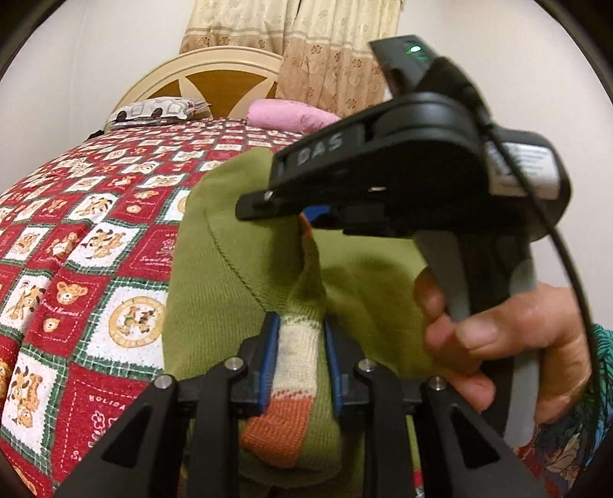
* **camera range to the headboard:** 111.8 cm.
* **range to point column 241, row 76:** 114.5 cm.
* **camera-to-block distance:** Can't see any block.
